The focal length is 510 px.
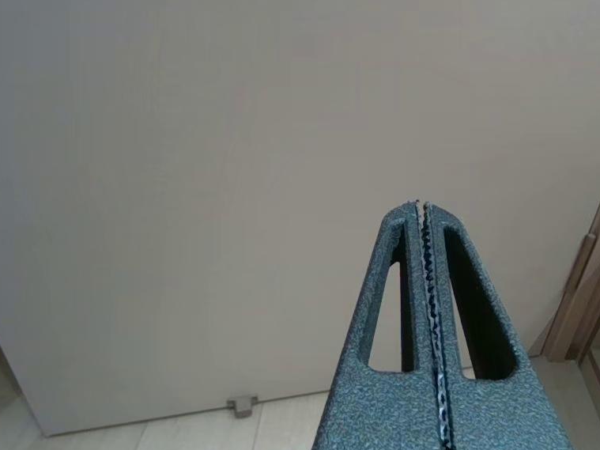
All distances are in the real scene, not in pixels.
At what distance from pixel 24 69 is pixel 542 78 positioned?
0.571 meters

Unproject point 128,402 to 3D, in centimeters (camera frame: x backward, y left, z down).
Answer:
(-83.3, 26.9, 28.1)

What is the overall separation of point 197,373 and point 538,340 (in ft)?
2.024

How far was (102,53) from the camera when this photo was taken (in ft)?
1.783

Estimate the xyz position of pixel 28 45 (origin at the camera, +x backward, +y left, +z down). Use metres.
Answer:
(-0.530, 0.257, -0.170)

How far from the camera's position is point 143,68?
555 mm

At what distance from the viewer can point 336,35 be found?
0.560 meters

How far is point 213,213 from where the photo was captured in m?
0.657

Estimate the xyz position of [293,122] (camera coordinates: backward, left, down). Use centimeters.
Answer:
(-60.6, 0.7, -11.8)

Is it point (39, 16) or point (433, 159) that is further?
point (433, 159)

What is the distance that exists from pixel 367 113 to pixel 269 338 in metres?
0.383

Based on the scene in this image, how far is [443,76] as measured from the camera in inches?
23.39

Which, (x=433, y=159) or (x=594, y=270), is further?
(x=594, y=270)

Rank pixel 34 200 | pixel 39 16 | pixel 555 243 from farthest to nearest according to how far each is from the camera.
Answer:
pixel 555 243 → pixel 34 200 → pixel 39 16

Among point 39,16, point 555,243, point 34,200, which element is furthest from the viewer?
point 555,243

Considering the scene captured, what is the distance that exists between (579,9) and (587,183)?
0.256 m

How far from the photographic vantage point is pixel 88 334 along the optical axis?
74.1 centimetres

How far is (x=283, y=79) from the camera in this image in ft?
1.894

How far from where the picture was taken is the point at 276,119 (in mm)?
600

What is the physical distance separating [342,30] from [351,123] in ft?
0.351

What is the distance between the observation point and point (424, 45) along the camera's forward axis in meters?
0.574

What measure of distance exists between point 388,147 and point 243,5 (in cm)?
23.2

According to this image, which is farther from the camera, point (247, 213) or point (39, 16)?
point (247, 213)
